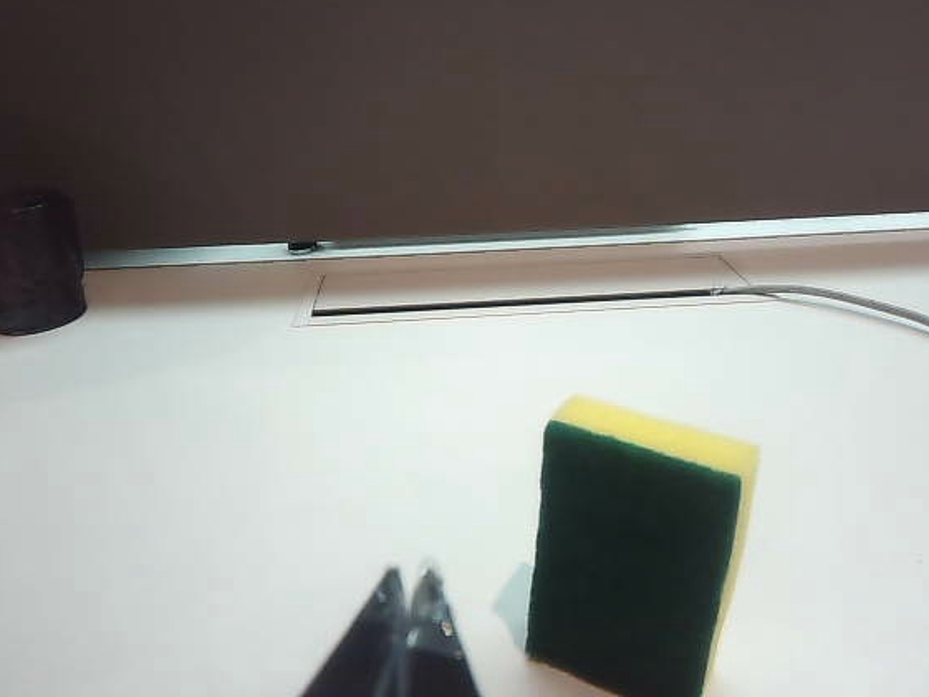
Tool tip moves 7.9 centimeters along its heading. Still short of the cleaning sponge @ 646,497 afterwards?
Yes
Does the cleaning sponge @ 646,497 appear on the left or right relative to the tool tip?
Relative to the gripper, the cleaning sponge @ 646,497 is on the right.
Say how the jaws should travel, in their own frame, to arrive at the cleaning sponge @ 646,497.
In the gripper's own frame, the offset from the fingertips to the cleaning sponge @ 646,497 is 6.4 centimeters right, 10.9 centimeters down and 13.3 centimeters forward.
